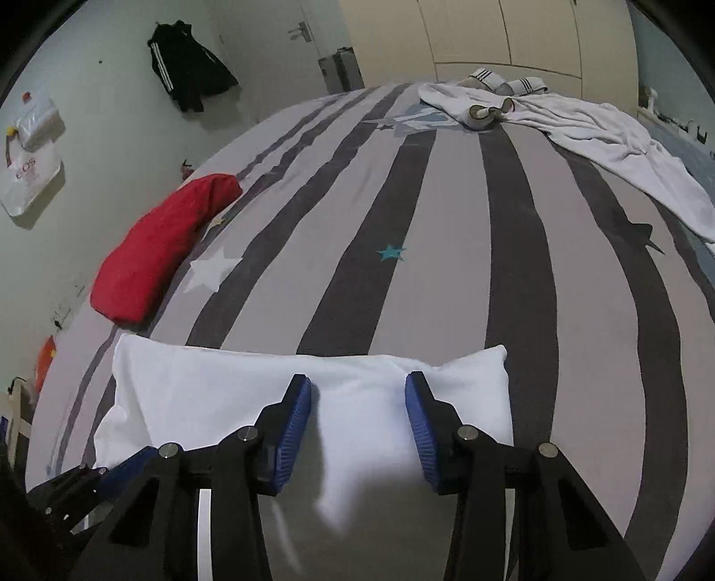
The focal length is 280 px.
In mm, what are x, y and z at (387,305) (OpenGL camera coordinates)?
(16, 2, -149)

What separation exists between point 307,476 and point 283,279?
0.424 ft

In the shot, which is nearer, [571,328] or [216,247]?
[571,328]

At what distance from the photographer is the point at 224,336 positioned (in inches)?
6.58

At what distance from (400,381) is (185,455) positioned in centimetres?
9.0

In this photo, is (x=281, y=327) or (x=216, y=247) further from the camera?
(x=216, y=247)

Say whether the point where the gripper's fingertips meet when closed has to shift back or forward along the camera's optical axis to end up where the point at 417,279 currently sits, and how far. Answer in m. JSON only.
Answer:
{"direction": "forward", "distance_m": 0.025}

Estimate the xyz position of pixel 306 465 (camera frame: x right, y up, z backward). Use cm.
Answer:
(-2.1, -6.7, -10.2)

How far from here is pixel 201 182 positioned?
296mm

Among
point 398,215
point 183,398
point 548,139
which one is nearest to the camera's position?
point 183,398

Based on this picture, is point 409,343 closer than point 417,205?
Yes

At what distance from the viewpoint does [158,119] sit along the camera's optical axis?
1.151m

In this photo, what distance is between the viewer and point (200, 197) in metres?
0.287

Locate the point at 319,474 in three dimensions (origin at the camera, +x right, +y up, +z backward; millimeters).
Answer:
(-16, -69, -99)

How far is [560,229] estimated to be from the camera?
5.80 inches

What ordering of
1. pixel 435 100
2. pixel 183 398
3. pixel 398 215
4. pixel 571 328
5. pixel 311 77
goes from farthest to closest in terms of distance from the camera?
1. pixel 311 77
2. pixel 435 100
3. pixel 398 215
4. pixel 183 398
5. pixel 571 328

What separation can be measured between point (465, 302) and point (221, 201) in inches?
12.88

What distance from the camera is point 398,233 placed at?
0.602 feet

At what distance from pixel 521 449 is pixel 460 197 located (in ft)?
0.607

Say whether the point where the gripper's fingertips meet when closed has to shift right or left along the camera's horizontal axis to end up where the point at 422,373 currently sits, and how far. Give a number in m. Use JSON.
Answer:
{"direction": "right", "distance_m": 0.025}

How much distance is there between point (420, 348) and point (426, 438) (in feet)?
0.174

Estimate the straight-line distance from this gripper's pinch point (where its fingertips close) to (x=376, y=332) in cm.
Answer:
2.8

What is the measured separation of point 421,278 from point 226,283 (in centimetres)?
15.0

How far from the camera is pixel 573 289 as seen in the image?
12.0cm

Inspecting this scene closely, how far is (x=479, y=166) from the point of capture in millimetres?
219

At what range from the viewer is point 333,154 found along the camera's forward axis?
0.320 meters

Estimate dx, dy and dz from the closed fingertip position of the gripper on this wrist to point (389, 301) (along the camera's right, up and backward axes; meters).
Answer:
(0.016, 0.041, -0.020)
